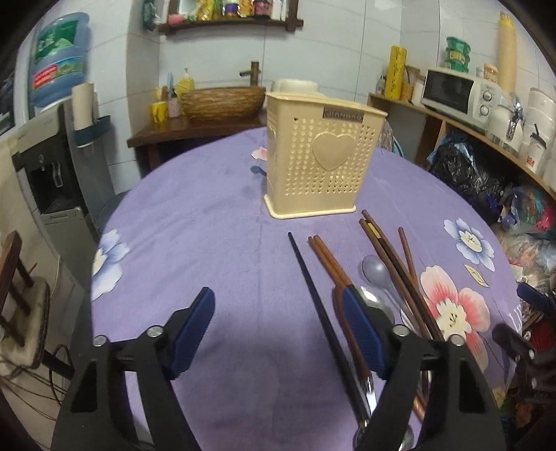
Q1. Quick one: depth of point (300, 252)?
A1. 9.4 inches.

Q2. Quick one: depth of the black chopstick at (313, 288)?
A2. 8.0 inches.

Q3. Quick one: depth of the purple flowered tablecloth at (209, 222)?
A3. 10.5 inches.

